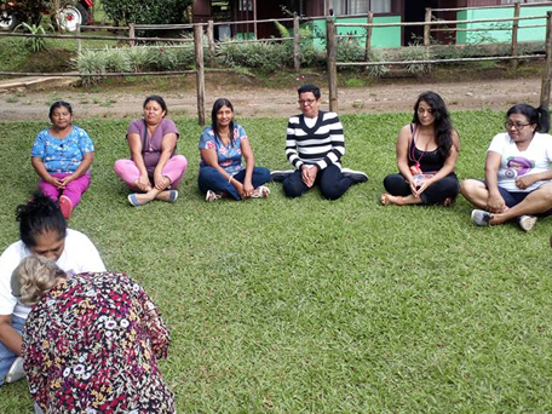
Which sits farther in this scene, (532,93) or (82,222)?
(532,93)

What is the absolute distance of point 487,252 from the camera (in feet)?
14.7

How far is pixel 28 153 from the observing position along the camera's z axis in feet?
24.2

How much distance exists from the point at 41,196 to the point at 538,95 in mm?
9922

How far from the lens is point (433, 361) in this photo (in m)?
3.12

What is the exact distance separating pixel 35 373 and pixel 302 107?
4.20 metres

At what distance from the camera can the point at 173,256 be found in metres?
4.52

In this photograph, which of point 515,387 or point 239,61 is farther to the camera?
point 239,61

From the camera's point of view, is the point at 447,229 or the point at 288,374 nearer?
the point at 288,374

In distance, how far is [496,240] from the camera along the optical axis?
471 cm

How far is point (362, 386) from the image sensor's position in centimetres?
295

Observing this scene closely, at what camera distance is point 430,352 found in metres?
3.20

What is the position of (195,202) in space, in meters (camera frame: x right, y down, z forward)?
(-0.72, -0.04, 5.81)

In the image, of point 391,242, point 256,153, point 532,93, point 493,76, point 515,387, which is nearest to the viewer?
point 515,387

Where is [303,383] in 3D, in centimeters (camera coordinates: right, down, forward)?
(12, 79, 297)

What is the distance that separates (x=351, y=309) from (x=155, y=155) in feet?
9.48

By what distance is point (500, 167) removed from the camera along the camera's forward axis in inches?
201

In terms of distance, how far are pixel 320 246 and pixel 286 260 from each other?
1.18 ft

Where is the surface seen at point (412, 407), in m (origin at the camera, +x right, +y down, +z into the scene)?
(0.57, 0.84, 2.80)

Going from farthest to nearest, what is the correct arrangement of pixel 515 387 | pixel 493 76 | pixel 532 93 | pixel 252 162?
pixel 493 76
pixel 532 93
pixel 252 162
pixel 515 387

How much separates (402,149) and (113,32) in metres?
15.0

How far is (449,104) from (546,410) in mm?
7935

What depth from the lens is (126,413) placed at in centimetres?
195
